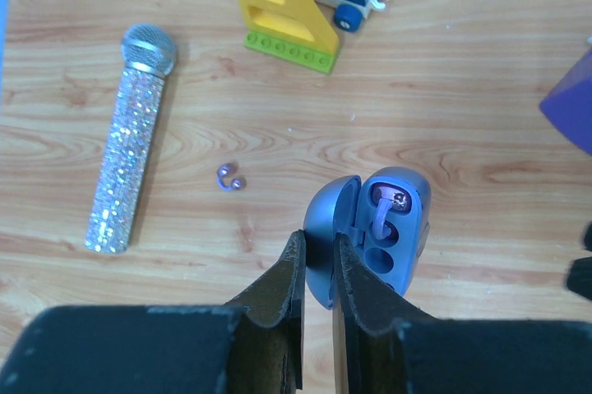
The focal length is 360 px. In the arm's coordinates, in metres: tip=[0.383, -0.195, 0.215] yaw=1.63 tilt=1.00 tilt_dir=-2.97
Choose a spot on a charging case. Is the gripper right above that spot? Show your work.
Charging case: pixel (340, 213)
Spot straight below the gripper: (355, 238)
Error right in the picture: about 0.011 m (measured parallel to the ground, though from here the point appears left of the landing spot)
Error up in the picture: about 0.011 m
Picture right, in the arm's axes = (cos(yaw), sin(yaw)) = (cos(1.63), sin(1.63)) = (-0.059, 0.998)
Picture up, in the arm's axes = (-sin(yaw), cos(yaw)) = (-0.998, -0.059)
Move = error right * picture right + error up * picture up = 0.011 * (-0.059, 0.998) + 0.011 * (-0.998, -0.059) = (-0.012, 0.010) m
New position = tip + move = (0.383, -0.195) + (-0.012, 0.010) = (0.371, -0.185) m
Length of the move = sqrt((-0.012)^2 + 0.010^2) = 0.016 m
Lined up (within 0.02 m)? 0.016 < 0.02, so yes
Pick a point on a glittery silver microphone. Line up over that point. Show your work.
Glittery silver microphone: pixel (147, 43)
Spot straight below the gripper: (355, 238)
Error right in the picture: about -0.195 m
Error up in the picture: about 0.185 m
Picture right, in the arm's axes = (cos(yaw), sin(yaw)) = (cos(1.63), sin(1.63)) = (-0.059, 0.998)
Picture up, in the arm's axes = (-sin(yaw), cos(yaw)) = (-0.998, -0.059)
Move = error right * picture right + error up * picture up = -0.195 * (-0.059, 0.998) + 0.185 * (-0.998, -0.059) = (-0.173, -0.206) m
New position = tip + move = (0.383, -0.195) + (-0.173, -0.206) = (0.210, -0.401) m
Length of the move = sqrt((-0.173)^2 + (-0.206)^2) = 0.269 m
Lined up before the move (within 0.02 m)? 0.269 >= 0.02, so no
